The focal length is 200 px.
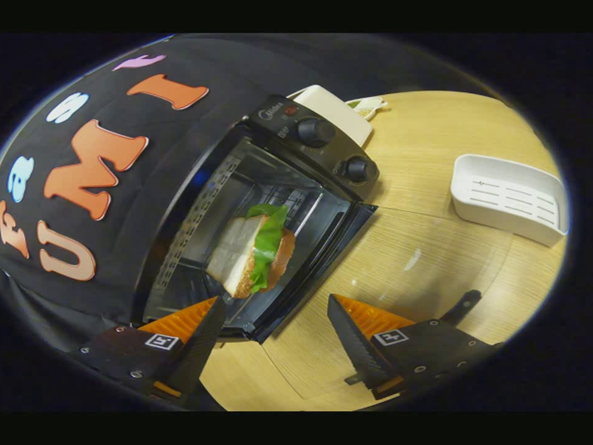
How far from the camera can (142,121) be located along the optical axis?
0.410 metres

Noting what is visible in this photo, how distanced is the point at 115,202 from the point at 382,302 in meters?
0.727

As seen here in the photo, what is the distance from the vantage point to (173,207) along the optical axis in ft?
0.443

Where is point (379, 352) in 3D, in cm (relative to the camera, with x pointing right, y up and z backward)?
(3.9, -6.3, -6.5)

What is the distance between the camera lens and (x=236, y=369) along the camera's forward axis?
0.232 m

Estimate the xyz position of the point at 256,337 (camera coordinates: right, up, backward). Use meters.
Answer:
(-0.048, -0.170, -0.217)

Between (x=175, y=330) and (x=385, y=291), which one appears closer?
(x=175, y=330)

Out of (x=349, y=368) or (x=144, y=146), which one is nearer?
(x=349, y=368)

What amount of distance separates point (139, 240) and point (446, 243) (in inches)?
30.09

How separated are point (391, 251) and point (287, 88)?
0.746 metres

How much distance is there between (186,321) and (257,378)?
8.12 inches

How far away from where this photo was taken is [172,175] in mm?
529

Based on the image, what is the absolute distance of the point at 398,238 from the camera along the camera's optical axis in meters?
0.175

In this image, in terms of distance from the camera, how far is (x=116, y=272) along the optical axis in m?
0.502

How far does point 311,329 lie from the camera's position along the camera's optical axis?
19.2cm

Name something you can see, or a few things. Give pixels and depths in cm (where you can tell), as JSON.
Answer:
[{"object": "wooden table", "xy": [430, 154]}, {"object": "white slotted tray", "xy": [510, 198]}, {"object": "white box", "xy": [338, 111], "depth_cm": 25.6}, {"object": "small dish", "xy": [368, 106]}, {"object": "dark door handle", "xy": [461, 307]}, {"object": "black toaster oven", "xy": [269, 185]}]

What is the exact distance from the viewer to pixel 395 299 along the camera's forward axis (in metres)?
0.149

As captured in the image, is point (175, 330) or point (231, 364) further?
point (231, 364)
